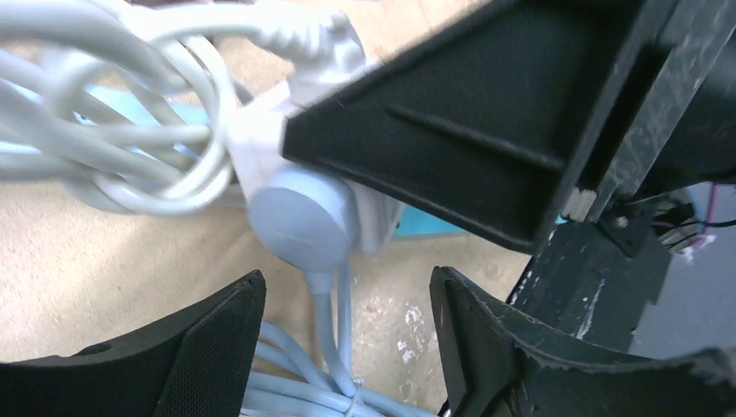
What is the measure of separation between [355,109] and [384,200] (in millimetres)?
34

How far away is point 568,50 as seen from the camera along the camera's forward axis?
85mm

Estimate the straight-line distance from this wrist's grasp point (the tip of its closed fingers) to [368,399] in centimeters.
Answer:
10.5

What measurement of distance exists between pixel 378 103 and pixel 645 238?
0.357 metres

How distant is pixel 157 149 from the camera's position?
0.120 meters

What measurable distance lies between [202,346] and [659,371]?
87 millimetres

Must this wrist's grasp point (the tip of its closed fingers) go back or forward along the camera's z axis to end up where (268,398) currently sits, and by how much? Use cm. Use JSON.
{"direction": "forward", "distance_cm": 4.4}

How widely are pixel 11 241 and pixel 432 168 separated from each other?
0.199 metres

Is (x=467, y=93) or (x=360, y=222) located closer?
(x=467, y=93)

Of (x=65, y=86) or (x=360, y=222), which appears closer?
(x=65, y=86)

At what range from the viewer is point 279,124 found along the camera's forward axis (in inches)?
4.60

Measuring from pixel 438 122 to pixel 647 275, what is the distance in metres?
0.345

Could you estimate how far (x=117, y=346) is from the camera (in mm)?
75

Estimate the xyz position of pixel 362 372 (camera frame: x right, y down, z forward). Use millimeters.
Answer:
(-7, 95, 222)

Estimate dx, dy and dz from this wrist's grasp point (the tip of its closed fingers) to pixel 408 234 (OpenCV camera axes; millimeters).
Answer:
(30, -10, 91)

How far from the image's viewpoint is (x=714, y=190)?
40.6 cm

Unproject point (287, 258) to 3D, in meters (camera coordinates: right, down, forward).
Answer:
(-0.029, 0.016, 0.127)

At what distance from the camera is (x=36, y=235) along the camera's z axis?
17.6 centimetres

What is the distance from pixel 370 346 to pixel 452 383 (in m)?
0.123

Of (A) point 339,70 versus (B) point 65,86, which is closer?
(B) point 65,86

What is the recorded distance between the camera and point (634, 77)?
7.9cm

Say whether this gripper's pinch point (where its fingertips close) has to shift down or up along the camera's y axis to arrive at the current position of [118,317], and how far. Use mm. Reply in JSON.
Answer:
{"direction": "down", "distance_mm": 27}

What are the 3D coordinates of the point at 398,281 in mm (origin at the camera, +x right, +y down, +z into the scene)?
(16, 46, 246)

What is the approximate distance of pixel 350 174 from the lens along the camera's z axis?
0.361 feet

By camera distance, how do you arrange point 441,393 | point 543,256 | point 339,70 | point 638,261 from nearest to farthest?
1. point 339,70
2. point 441,393
3. point 543,256
4. point 638,261

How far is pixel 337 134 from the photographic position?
0.107 metres

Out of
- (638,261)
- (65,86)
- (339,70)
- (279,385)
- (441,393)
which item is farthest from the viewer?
(638,261)
